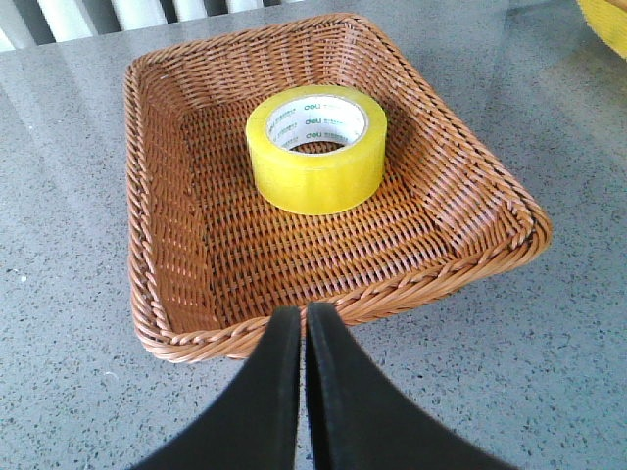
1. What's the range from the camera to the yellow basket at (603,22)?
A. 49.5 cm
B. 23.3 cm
A
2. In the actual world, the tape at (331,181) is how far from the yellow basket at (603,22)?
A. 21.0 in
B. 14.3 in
B
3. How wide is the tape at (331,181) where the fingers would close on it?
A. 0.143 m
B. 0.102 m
B
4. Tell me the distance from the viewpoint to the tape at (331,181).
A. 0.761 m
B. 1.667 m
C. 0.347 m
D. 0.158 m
C
